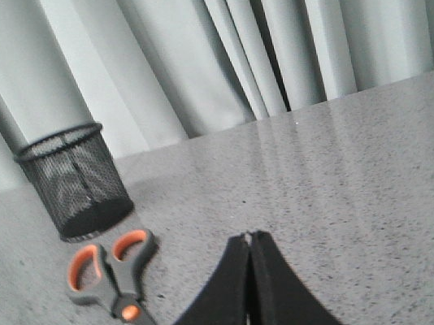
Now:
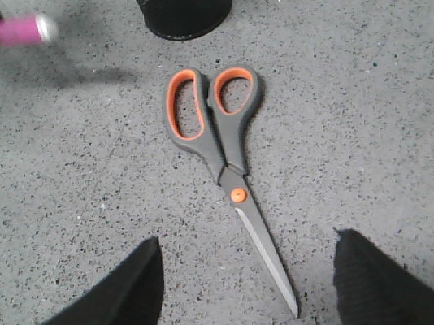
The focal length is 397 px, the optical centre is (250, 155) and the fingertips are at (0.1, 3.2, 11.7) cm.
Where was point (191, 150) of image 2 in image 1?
[88, 300]
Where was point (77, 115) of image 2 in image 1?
out of view
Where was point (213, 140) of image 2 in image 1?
[108, 282]
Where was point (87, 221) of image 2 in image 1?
out of view
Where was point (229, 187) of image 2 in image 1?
[121, 309]
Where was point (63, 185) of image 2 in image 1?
out of view
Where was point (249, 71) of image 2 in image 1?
[144, 230]
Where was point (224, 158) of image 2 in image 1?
[118, 291]
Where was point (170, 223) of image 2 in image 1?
out of view
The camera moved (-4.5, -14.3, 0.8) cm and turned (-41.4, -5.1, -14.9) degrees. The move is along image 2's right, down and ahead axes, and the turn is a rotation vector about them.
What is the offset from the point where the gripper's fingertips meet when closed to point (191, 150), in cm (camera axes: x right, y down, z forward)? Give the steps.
Same point in image 1: (88, 300)
Lens distortion: small
Corrected for the turn = (88, 300) rotated by (41.4, 5.1, 14.9) degrees = (130, -41)
Shift in y = -41 - 150 = -191 px
Pixels from centre = -41 - 155 = -196 px
Depth = (focal length × move down - pixels from centre × move ahead) / shift = (397 × (-14.3) - (-196) × 0.8) / (-191) = (-5677.1 - (-156.8)) / (-191) = -5520.3 / (-191) = 28.9 cm
Right of the camera = (x - centre x) × depth / focal length = (191 - 250) × 28.9 / 397 = -4.3 cm
Down from the camera = (y - centre y) × depth / focal length = (150 - 155) × 28.9 / 397 = -0.4 cm
Offset = (right, down, depth) - fingertips = (-4.3, -0.4, 28.9) - (0.1, 3.2, 11.7) = (-4.4, -3.6, 17.2) cm
Is that point where the fingertips would close? no
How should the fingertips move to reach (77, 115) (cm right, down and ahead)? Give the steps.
Same point in image 1: out of view, so can't triangulate
Depth ≈ 32.9 cm
Right of the camera = (x - centre x) × depth / focal length = (77 - 250) × 32.9 / 397 = -14.3 cm
Down from the camera = (y - centre y) × depth / focal length = (115 - 155) × 32.9 / 397 = -3.3 cm
Offset = (right, down, depth) - fingertips = (-14.3, -3.3, 32.9) - (0.1, 3.2, 11.7) = (-14.4, -6.5, 21.2) cm
Is that point where the fingertips would close? no
